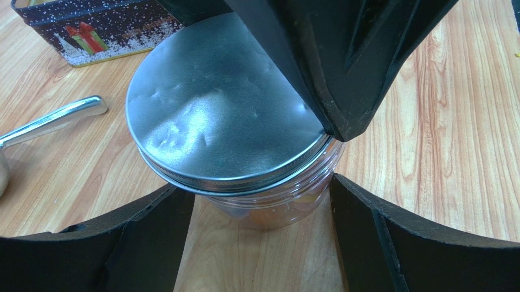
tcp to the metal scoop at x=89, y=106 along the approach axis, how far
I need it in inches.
2.4
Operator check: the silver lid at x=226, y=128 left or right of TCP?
left
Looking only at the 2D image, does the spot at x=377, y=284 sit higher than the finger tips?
no
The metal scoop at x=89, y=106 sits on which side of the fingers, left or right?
left
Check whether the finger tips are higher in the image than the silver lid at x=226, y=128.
no
